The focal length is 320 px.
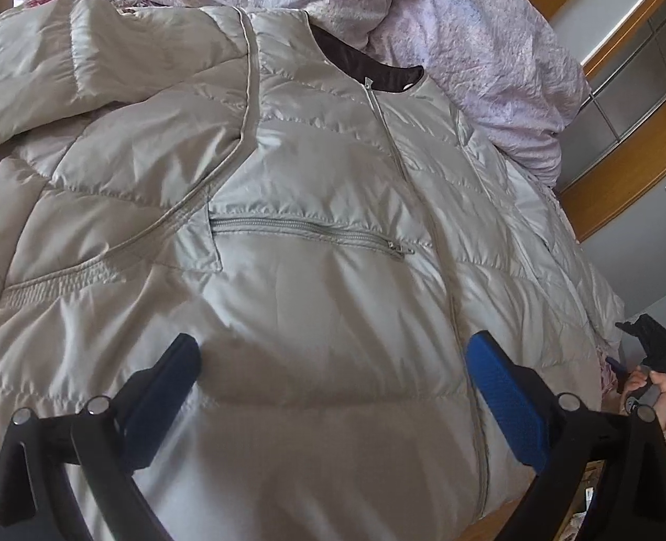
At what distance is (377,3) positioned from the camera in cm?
35.6

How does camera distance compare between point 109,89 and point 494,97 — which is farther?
point 494,97

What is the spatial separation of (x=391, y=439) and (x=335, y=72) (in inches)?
14.58

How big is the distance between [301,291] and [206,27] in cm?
30.2

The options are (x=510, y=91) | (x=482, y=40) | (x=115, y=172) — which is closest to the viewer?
(x=115, y=172)

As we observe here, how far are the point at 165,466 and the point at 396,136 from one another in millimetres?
336

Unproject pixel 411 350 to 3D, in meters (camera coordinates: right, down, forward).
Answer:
(0.040, 0.042, 0.161)

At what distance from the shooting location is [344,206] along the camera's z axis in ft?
0.612

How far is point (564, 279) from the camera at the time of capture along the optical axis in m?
0.342

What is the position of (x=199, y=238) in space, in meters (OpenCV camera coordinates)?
(-0.064, -0.015, 0.144)

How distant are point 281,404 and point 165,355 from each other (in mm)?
48

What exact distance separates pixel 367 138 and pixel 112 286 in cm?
22.9

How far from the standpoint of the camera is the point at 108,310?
104 mm

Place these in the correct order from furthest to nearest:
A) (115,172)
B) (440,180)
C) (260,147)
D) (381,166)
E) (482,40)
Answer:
(482,40) > (440,180) > (381,166) > (260,147) > (115,172)

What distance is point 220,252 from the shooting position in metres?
0.143

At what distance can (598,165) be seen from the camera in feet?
3.997

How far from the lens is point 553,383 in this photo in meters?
0.225

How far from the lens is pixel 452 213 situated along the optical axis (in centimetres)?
25.8

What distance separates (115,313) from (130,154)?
90 millimetres

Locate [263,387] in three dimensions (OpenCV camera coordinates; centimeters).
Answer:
(-2.6, 4.5, 11.4)

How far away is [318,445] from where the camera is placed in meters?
0.108

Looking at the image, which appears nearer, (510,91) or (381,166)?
(381,166)

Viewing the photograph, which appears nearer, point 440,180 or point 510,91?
point 440,180
